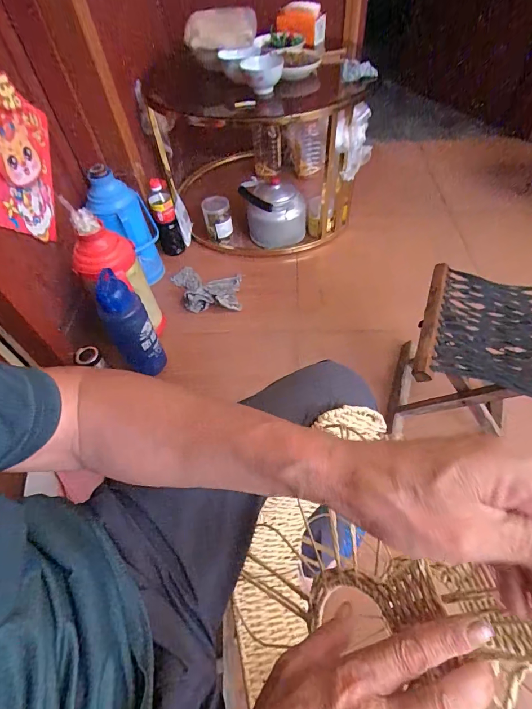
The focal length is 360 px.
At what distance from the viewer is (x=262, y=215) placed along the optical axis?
46.55 inches

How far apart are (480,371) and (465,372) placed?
0.024 metres

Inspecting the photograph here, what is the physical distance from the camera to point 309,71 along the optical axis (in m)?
1.019

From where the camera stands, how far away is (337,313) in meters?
1.133

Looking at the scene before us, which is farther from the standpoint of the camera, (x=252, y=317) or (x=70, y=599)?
(x=252, y=317)

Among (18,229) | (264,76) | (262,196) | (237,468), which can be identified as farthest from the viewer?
(262,196)

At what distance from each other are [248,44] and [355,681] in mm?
1233

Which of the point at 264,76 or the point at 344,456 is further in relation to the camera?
the point at 264,76

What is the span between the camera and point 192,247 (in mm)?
1318

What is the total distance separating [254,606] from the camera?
0.434 m

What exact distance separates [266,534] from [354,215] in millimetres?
1182

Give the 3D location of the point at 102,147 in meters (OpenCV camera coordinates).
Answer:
(-0.470, -0.597, 1.051)

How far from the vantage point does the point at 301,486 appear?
8.91 inches

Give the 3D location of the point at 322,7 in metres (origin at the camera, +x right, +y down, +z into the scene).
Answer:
(0.171, -1.059, 1.112)

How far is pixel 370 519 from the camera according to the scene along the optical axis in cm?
20.3

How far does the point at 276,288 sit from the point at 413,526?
1049mm

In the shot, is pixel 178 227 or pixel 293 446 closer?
pixel 293 446

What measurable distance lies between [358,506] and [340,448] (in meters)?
0.035

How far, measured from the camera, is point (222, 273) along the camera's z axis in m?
1.302

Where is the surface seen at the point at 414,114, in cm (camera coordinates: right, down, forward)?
(62.2, -100.4, 152.6)

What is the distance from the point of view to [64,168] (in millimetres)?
1006

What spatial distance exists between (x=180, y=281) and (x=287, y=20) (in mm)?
807

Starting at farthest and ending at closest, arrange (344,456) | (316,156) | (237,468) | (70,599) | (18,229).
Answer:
(316,156) > (18,229) > (70,599) > (237,468) > (344,456)
